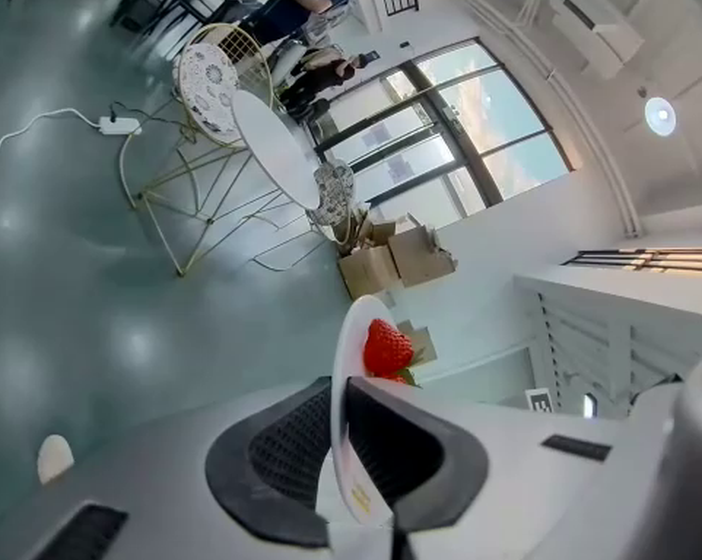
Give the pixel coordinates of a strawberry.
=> (x=387, y=347)
